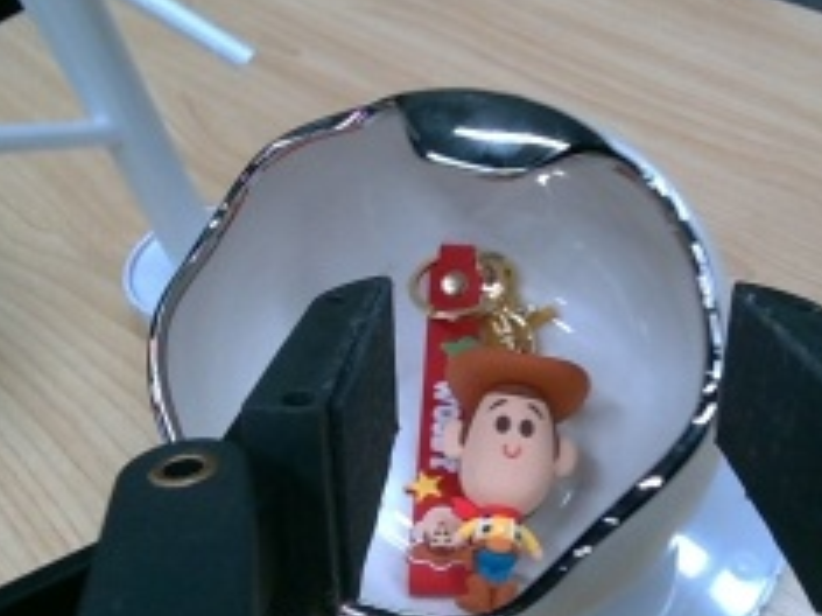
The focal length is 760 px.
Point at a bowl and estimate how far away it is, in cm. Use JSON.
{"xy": [393, 187], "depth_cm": 22.1}
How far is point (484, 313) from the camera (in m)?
0.229
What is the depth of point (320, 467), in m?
0.075
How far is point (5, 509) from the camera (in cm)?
24.8
